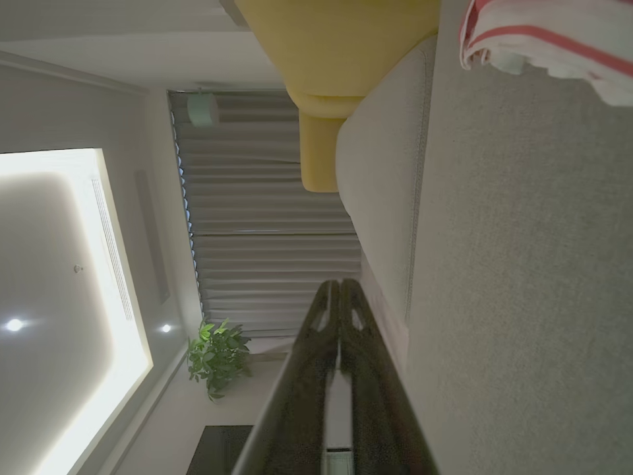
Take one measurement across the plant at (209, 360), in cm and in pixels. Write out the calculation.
Actual size ≈ 60.7 cm
Endpoints: (188, 361), (246, 359)
Apparent size = √((246 − 188)² + (361 − 359)²) = 58 px
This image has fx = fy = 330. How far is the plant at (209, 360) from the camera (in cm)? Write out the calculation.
Distance = focal length × actual size ÷ apparent size = 330 × 60.7 ÷ 58 = 345.4 cm
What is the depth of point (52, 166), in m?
2.22
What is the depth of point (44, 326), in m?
2.21
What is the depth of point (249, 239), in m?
3.84
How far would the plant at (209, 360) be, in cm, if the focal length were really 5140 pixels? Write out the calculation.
Distance = focal length × actual size ÷ apparent size = 5140 × 60.7 ÷ 58 = 5379.3 cm
